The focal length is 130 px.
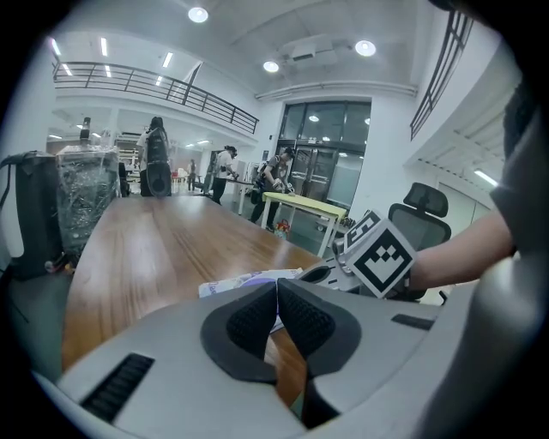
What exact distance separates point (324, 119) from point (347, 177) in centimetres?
225.7

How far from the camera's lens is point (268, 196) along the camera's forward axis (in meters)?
1.70

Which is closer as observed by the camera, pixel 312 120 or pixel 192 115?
pixel 192 115

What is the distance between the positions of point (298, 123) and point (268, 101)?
69.98 inches

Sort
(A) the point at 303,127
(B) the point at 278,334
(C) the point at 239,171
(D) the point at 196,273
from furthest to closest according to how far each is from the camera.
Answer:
(C) the point at 239,171 → (A) the point at 303,127 → (D) the point at 196,273 → (B) the point at 278,334

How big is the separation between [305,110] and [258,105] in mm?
2076

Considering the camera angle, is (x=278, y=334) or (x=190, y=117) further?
(x=190, y=117)

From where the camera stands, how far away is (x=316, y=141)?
157.13 inches

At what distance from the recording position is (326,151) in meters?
3.91

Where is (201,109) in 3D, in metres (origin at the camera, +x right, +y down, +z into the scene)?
(-2.379, -3.512, 3.035)

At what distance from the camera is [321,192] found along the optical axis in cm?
422.9

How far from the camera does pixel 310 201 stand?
1.80 m

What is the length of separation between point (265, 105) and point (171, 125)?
3814 mm

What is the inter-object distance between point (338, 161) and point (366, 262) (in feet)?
14.93

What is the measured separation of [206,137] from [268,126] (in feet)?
8.12

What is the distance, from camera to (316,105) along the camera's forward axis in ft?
12.21

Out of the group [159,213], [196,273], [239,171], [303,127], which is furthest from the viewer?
[239,171]

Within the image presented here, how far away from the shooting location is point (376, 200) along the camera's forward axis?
305.3 cm

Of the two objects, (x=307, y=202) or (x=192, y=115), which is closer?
(x=307, y=202)

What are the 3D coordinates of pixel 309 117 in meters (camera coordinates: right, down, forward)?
(1.222, -3.760, 3.990)

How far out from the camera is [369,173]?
3056mm

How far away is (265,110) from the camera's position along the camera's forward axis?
4.53 m

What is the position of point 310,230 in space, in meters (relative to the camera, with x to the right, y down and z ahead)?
(0.788, 0.249, 2.939)
